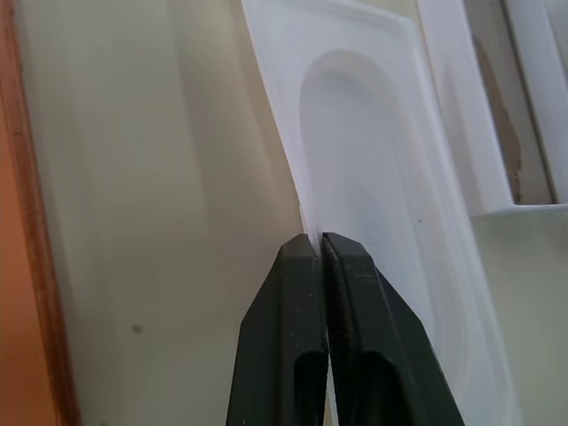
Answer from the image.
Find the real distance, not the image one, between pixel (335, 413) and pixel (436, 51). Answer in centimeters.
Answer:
17.2 cm
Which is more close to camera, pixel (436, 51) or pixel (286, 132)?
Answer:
Pixel (286, 132)
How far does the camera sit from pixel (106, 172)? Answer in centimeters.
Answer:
9.4 cm
